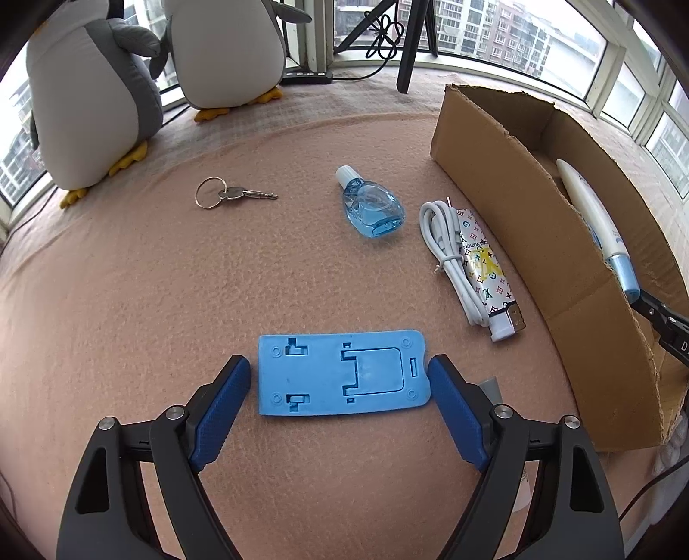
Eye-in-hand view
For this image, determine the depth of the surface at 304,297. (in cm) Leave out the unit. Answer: 13.1
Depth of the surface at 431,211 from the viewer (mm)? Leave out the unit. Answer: 143
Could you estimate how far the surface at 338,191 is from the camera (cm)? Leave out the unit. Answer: 16.3
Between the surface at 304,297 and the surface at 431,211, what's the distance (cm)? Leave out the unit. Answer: 8.6
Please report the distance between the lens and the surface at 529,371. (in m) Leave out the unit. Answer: 0.111
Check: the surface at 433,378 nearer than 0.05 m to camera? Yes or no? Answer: no
